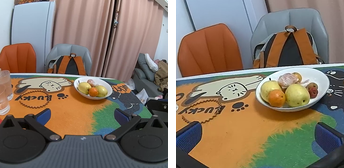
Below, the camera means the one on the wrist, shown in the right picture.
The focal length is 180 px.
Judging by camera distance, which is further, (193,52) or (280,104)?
(193,52)

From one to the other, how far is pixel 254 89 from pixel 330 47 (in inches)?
49.77

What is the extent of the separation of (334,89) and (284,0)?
1292 mm

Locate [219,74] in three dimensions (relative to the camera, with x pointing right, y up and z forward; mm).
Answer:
(-179, 40, 760)

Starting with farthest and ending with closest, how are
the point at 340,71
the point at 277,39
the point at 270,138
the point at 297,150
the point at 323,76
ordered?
the point at 277,39, the point at 340,71, the point at 323,76, the point at 270,138, the point at 297,150

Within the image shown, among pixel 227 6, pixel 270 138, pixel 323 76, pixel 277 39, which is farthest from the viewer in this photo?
pixel 227 6

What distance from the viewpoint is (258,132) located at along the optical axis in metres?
0.40

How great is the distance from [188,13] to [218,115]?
115.3cm

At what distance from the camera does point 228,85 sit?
65.3 centimetres

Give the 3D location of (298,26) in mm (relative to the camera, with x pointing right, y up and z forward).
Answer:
(221, 327, 944)

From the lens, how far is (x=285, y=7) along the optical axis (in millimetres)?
1527

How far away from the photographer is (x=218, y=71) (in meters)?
1.30

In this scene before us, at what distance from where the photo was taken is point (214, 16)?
4.093 ft

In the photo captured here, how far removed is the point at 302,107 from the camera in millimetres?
388

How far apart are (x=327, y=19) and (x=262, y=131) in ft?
4.58

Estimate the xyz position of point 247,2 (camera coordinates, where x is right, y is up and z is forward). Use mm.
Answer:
(-91, 576, 1144)

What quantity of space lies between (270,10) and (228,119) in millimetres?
1357

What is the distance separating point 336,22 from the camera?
1436 mm

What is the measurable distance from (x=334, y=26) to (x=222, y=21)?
39.41 inches

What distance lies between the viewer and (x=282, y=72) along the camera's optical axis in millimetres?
558

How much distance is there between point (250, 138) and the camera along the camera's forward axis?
0.39 meters

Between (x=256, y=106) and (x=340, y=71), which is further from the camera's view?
(x=340, y=71)

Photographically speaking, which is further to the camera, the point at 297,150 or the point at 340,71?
the point at 340,71
